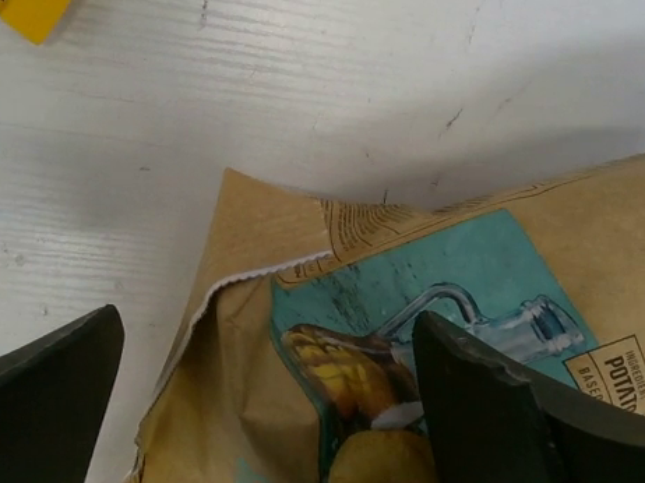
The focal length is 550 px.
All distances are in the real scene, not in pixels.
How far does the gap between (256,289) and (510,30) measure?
0.493 ft

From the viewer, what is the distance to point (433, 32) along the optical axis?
213 mm

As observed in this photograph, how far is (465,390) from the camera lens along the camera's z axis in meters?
0.110

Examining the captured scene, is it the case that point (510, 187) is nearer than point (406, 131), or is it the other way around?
point (406, 131)

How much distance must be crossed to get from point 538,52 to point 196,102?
0.139 metres

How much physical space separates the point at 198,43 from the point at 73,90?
0.150ft

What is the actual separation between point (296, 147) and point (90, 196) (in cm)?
7.9

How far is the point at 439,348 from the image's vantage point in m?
0.129

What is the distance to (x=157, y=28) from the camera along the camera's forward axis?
18.4cm

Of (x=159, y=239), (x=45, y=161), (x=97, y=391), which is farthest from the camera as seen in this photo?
(x=159, y=239)

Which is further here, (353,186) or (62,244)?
(353,186)

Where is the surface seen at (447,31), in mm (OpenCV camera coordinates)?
(48, -80, 214)

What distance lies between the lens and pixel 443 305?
0.502 ft

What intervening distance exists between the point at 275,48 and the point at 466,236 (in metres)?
0.096

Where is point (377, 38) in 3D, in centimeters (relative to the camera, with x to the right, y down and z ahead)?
(2.0, -7.5, 20.7)

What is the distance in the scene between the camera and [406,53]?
0.213 metres

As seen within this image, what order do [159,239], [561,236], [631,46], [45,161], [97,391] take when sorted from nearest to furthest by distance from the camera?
[97,391]
[561,236]
[45,161]
[159,239]
[631,46]

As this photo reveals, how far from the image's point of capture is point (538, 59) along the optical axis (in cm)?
23.0

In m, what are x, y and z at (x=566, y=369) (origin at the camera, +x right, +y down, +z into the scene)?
(0.064, 0.034, 0.146)

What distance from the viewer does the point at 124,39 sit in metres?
0.182

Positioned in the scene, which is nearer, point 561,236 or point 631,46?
point 561,236

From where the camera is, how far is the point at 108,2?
0.177 metres

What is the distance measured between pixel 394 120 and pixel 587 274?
9.7cm
